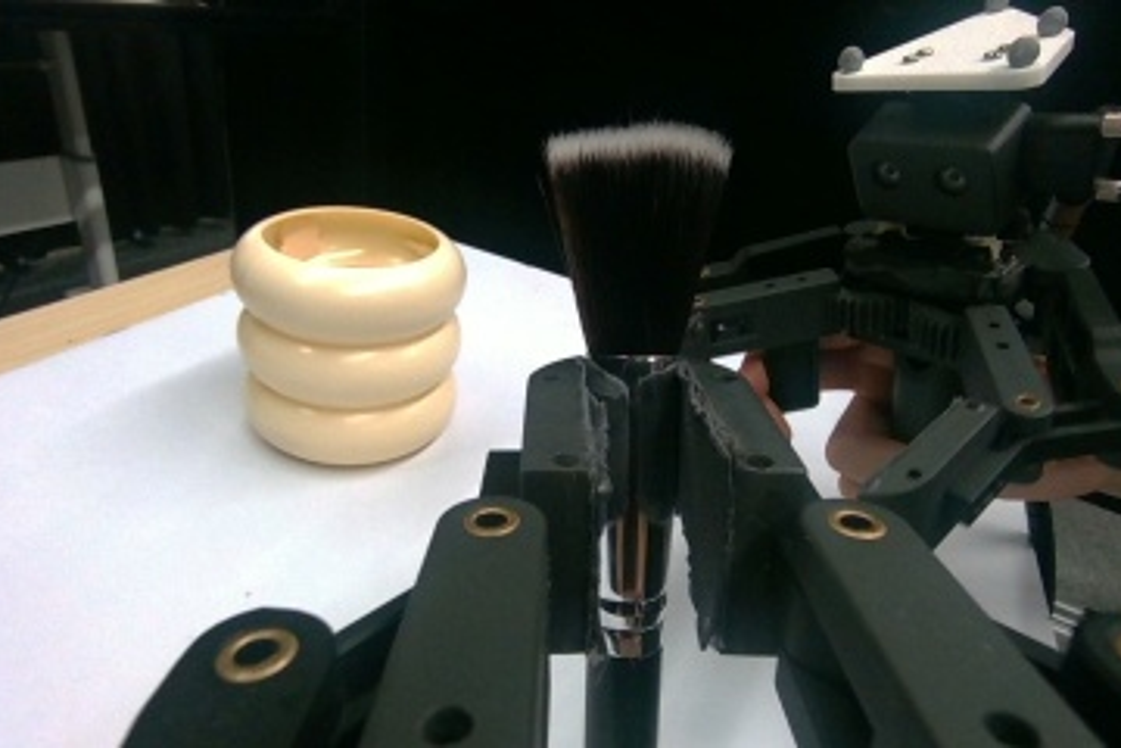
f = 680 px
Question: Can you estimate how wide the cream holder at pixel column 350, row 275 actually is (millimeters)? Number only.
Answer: 96

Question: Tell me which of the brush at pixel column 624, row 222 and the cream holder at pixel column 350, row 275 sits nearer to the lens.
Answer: brush

